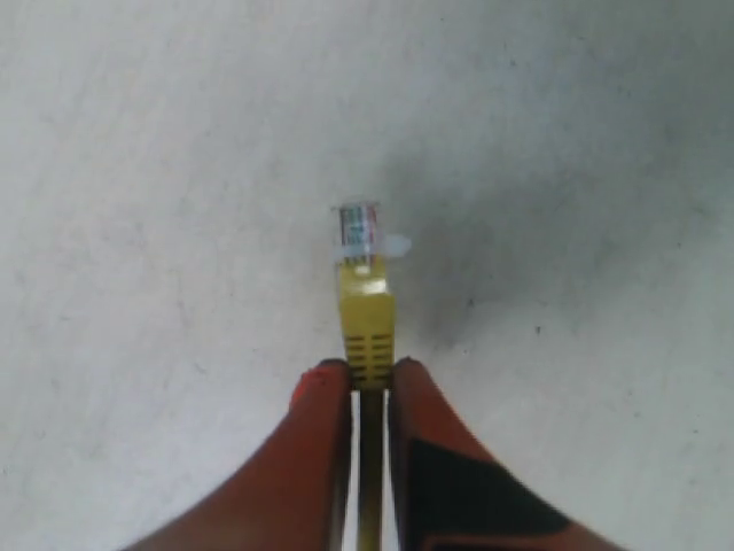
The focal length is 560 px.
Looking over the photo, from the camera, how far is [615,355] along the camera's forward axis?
0.478ft

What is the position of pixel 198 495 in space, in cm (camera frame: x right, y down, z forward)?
(-4.3, 6.4, 14.9)

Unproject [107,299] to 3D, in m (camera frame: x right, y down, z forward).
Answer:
(-0.068, 0.013, 0.150)

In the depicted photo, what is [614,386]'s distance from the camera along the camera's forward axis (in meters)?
0.146

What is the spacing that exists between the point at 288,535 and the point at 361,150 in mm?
104

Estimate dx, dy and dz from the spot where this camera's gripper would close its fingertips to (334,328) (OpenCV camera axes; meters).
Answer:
(-0.010, -0.011, 0.028)

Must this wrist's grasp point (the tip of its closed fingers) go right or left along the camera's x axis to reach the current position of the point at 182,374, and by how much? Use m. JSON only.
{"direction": "left", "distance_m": 0.050}

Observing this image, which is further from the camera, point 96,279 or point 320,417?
point 96,279

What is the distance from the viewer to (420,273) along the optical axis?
147 millimetres

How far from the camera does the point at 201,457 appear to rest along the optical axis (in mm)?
149

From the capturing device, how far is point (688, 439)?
0.476ft

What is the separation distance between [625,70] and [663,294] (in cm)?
5.8

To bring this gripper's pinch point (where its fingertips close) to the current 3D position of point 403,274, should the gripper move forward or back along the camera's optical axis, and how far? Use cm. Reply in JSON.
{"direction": "forward", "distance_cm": 2.8}

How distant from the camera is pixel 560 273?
14.6 cm

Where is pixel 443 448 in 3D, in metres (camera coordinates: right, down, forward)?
(0.011, 0.029, 0.082)

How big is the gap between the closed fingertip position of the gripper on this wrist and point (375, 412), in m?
0.017

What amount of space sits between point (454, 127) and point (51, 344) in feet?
0.394

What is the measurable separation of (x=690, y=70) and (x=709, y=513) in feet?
0.370

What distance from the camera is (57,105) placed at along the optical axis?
15.0cm

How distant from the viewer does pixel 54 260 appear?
0.493 ft

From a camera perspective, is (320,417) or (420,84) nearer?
(320,417)

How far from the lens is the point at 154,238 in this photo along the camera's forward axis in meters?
0.149

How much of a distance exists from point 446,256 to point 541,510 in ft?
0.277

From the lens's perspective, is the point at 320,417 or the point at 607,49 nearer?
the point at 320,417

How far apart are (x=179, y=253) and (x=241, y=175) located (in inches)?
1.03
